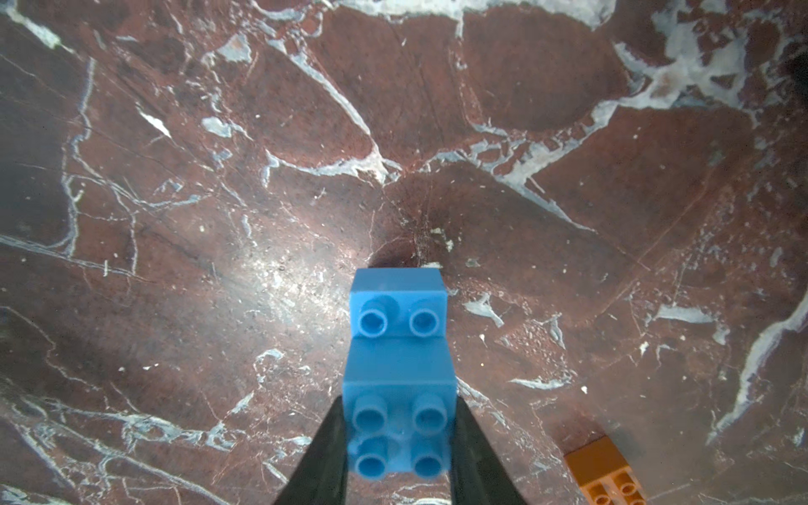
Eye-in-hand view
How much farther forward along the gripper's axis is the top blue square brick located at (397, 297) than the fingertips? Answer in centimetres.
Around 1.2 centimetres to go.
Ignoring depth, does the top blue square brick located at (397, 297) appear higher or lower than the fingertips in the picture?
The top blue square brick located at (397, 297) is higher in the picture.
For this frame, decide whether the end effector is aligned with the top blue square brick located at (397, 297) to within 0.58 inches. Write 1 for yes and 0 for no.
0
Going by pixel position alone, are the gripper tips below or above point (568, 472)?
The gripper tips appear above point (568, 472) in the photo.
